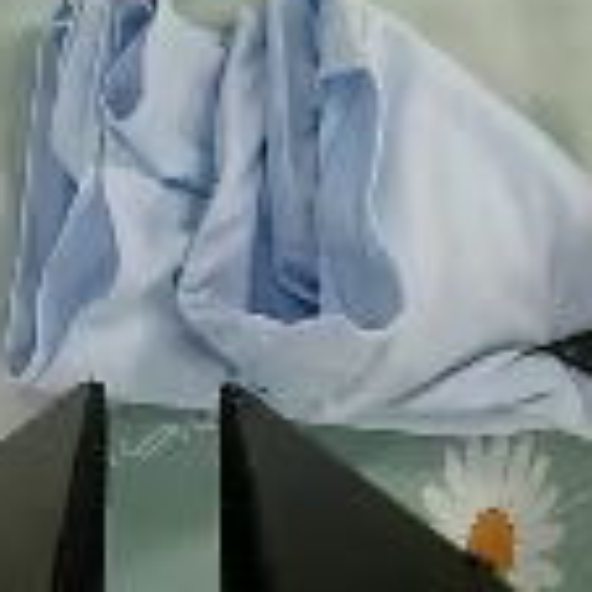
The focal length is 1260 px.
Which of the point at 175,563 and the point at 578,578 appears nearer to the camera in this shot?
the point at 175,563

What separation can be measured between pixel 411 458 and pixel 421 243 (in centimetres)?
13.0

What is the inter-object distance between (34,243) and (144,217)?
3.9 centimetres

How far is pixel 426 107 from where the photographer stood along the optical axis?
491 millimetres

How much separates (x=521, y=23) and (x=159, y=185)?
262 millimetres

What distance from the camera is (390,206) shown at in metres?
0.477

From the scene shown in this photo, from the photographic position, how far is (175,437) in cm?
48.4

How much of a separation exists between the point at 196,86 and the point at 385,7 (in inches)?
5.56

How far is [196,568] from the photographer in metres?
0.493

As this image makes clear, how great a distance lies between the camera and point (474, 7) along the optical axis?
23.66 inches

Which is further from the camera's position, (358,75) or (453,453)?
(453,453)

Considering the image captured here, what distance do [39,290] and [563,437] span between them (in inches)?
12.98

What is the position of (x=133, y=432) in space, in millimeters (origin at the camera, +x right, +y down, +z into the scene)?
(-61, 51, 471)

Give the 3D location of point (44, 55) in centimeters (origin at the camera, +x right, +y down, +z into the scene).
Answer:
(-8.8, -8.5, 43.4)

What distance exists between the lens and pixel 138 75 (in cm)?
43.1

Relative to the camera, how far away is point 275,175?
454 millimetres

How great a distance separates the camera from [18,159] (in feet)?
1.419

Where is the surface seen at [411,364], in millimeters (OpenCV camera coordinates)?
(44, 26, 497)

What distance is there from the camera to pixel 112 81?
1.410 feet

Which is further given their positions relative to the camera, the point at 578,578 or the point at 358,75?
the point at 578,578

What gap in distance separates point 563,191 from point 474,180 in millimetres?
49
